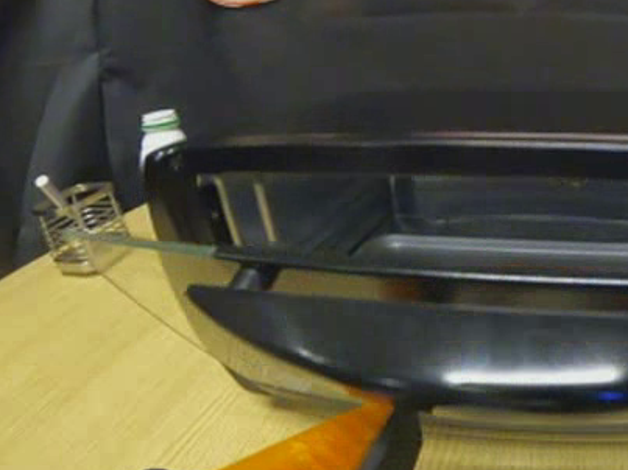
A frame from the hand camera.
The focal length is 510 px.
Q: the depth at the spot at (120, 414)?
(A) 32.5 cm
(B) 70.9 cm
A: A
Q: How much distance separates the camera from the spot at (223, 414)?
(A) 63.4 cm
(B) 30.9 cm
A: B
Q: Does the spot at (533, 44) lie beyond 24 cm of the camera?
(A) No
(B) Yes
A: B
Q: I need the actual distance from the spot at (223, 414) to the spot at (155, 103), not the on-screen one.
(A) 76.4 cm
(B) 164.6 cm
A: A
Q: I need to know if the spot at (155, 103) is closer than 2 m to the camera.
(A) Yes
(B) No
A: A
